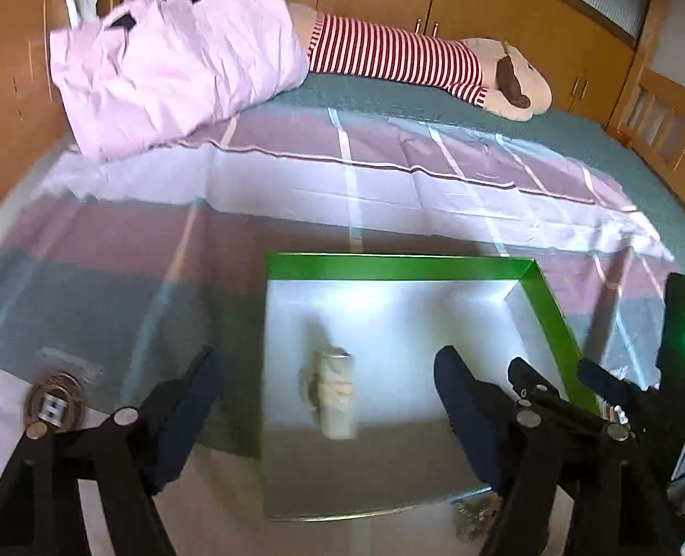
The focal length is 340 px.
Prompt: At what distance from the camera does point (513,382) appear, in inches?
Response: 7.6 inches

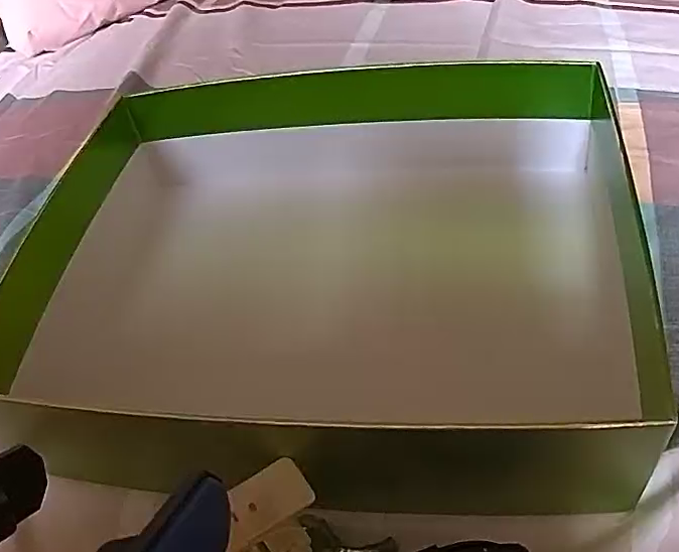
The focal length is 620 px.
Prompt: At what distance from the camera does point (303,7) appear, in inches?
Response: 22.3 inches

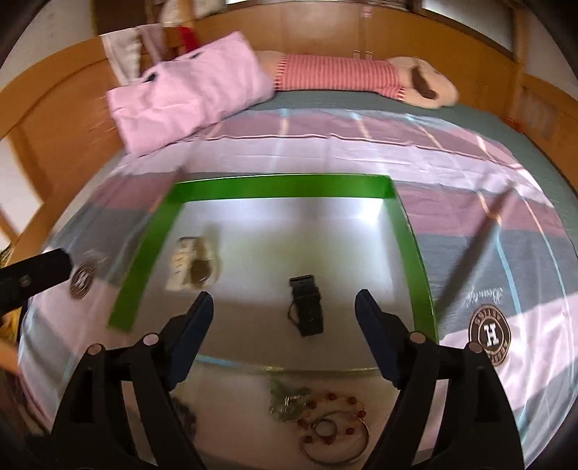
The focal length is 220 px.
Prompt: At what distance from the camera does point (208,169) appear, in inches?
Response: 16.4 inches

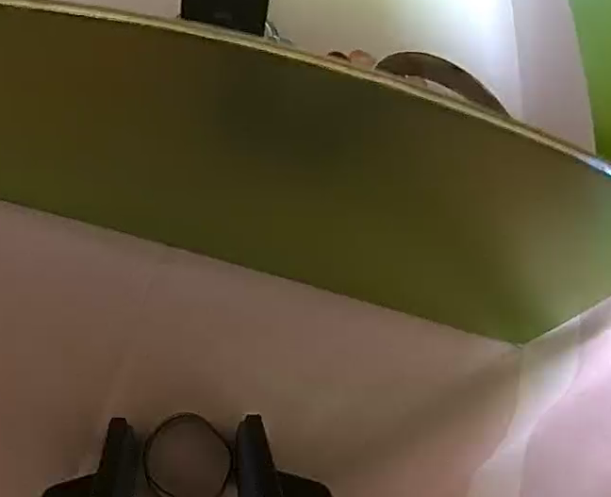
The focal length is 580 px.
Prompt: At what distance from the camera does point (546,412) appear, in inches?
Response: 5.5 inches

